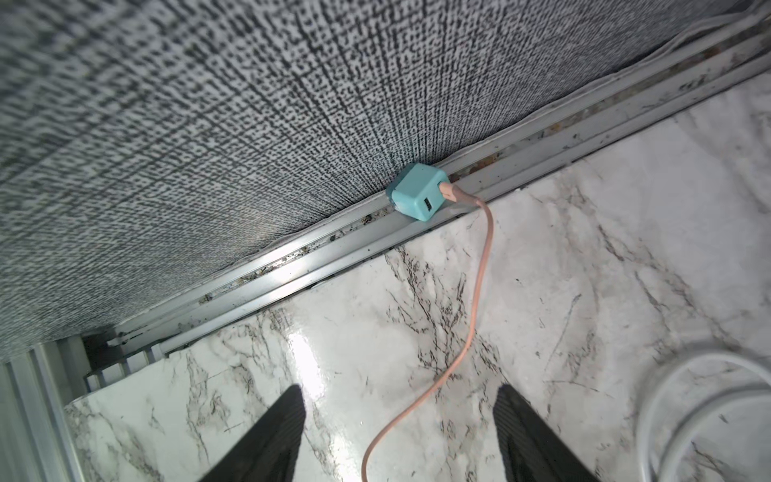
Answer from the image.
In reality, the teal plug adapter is 4.6 cm wide.
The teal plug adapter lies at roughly 21.5 cm from the camera.
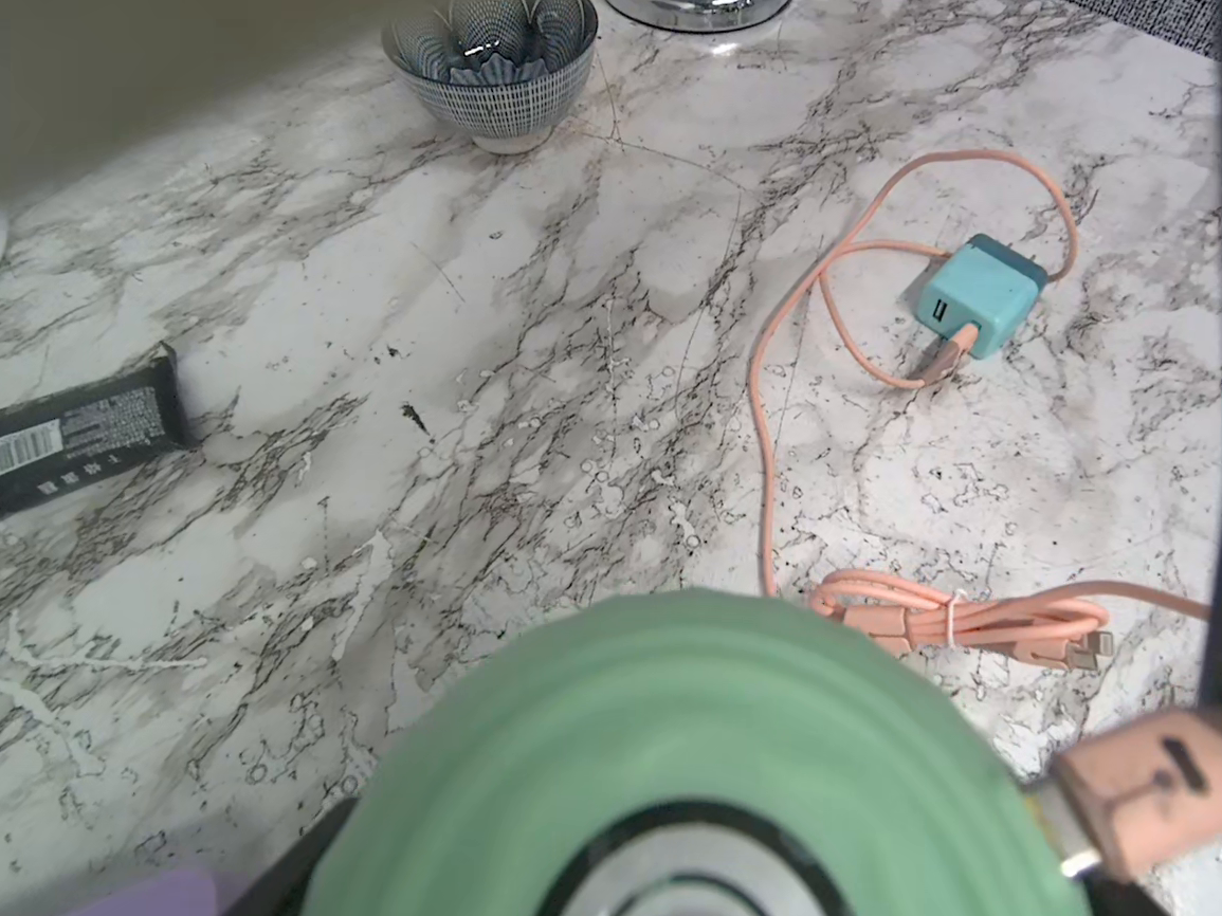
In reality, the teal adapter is 4.4 cm wide.
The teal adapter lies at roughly 31.4 cm from the camera.
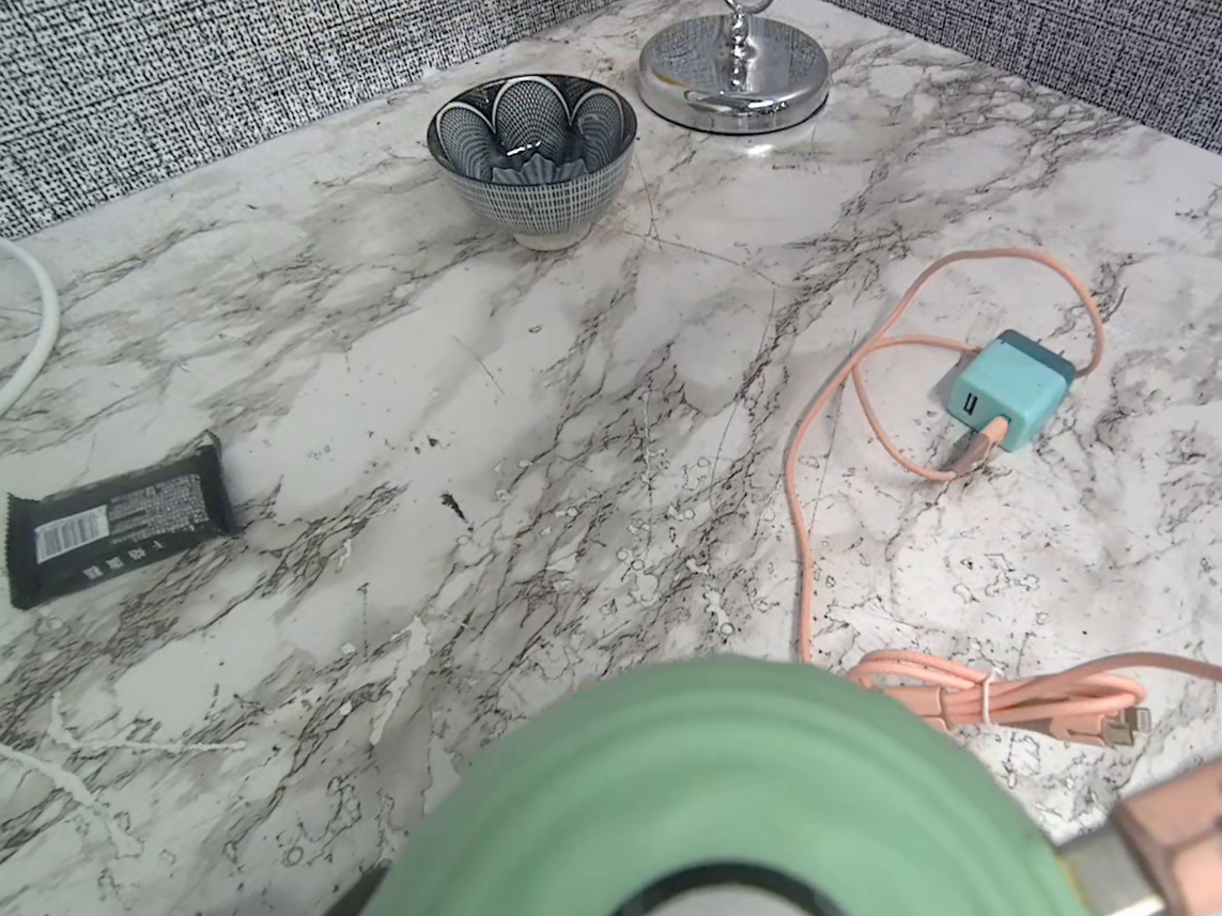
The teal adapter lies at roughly 32.4 cm from the camera.
